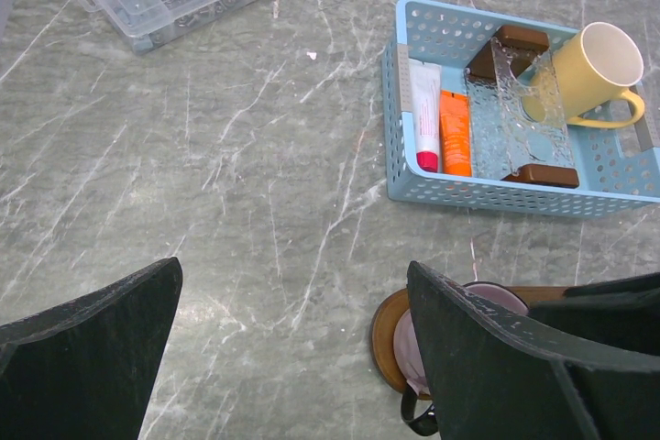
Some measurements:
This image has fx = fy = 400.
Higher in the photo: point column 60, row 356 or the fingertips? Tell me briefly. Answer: The fingertips are higher in the photo.
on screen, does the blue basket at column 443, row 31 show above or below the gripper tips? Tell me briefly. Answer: In the photo, the blue basket at column 443, row 31 is above the gripper tips.
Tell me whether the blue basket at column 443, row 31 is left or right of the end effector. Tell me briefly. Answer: right
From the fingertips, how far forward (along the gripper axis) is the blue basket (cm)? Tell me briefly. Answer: The blue basket is 38 cm ahead.
